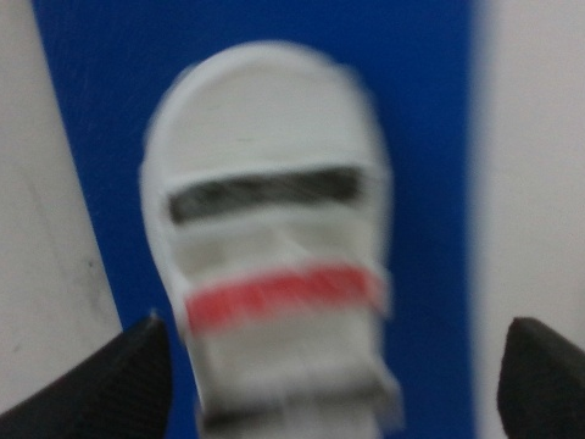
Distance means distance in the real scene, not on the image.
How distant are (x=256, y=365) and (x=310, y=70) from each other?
7.6 centimetres

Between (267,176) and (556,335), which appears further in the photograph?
(267,176)

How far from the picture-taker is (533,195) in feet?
0.542

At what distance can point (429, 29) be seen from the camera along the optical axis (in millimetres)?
154

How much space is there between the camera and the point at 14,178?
0.537 feet

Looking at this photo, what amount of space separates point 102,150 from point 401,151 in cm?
8.9

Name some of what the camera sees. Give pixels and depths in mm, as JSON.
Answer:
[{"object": "mat", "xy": [427, 122], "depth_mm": 164}, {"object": "shoe", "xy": [268, 232], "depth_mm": 137}]

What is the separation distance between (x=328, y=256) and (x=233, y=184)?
0.030 meters

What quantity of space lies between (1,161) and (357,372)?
11.7 cm

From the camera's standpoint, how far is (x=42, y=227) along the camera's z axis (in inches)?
6.64

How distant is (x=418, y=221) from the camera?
173 mm

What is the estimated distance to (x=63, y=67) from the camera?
0.518ft

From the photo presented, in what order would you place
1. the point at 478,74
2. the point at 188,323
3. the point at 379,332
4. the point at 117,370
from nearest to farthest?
the point at 117,370, the point at 188,323, the point at 478,74, the point at 379,332

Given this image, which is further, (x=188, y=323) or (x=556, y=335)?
(x=188, y=323)

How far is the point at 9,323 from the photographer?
6.85 inches

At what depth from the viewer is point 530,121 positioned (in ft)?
0.522

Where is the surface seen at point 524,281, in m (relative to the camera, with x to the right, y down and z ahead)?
(0.072, 0.019, 0.170)

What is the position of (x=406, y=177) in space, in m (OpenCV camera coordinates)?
(0.035, -0.013, 0.169)
